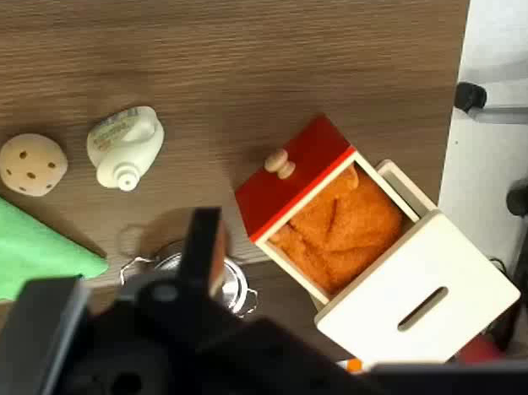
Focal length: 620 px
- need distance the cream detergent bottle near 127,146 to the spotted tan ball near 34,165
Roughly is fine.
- The real-world distance between the cream detergent bottle near 127,146 and the spotted tan ball near 34,165 is approximately 8 cm.
